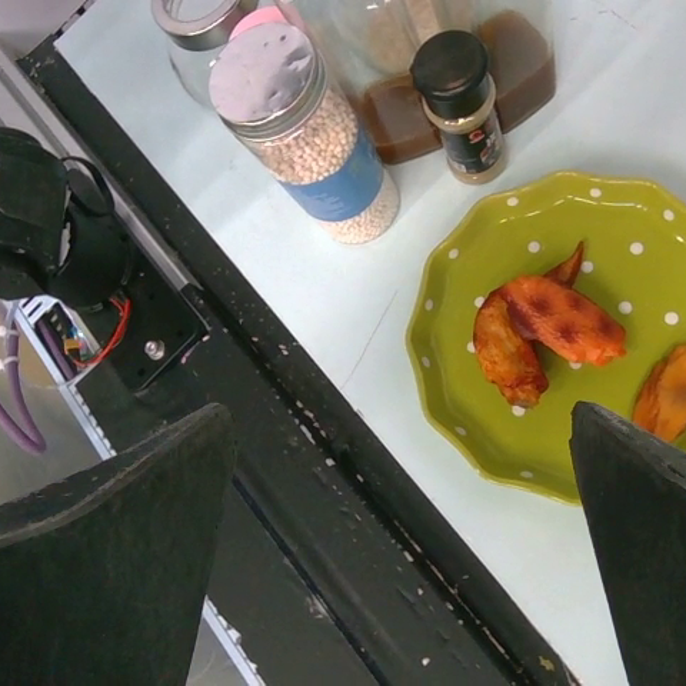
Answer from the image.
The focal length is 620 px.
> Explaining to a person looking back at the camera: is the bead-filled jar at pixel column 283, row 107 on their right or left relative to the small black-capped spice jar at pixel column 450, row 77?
Right.
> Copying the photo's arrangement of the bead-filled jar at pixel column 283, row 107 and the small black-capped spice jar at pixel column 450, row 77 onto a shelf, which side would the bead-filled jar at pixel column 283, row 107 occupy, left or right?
Left.
